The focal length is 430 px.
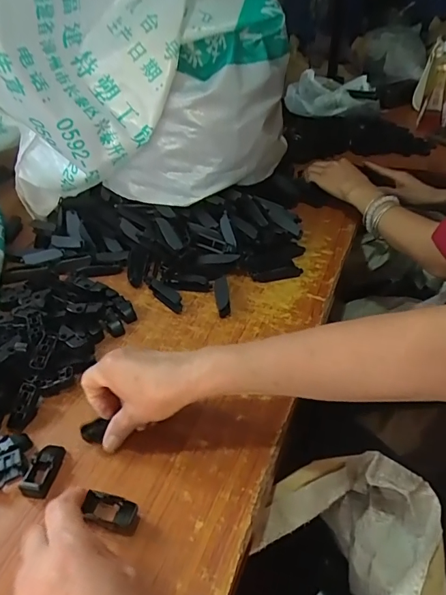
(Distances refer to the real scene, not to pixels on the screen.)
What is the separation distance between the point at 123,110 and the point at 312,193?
13.97 inches

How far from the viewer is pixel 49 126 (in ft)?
1.764

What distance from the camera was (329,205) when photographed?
2.508 feet

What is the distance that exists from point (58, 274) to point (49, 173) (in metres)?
0.154

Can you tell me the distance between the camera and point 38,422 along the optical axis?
0.458m

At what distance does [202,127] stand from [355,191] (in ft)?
0.896

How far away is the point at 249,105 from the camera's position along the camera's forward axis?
636 mm

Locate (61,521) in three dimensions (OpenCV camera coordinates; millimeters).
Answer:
(-109, 152, 293)

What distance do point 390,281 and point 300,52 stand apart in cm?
220.3

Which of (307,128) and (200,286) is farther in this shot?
(307,128)

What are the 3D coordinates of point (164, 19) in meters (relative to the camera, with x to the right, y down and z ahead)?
(-0.074, -0.350, 0.545)

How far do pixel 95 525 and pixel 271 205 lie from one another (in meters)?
0.504

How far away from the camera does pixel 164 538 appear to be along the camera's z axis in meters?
0.365

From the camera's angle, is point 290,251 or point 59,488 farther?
point 290,251

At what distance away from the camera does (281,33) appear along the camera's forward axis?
1.938ft

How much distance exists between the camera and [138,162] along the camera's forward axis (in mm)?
666

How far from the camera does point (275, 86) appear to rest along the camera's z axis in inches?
25.18

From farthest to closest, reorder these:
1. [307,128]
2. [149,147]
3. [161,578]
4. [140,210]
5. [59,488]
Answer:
[307,128] → [140,210] → [149,147] → [59,488] → [161,578]

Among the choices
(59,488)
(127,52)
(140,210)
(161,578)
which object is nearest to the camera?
(161,578)

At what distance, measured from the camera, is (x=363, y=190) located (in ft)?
2.329

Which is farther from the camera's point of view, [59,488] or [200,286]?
[200,286]

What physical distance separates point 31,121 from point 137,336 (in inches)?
11.74

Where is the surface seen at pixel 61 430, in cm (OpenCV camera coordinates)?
(-16.6, 13.7, 44.5)
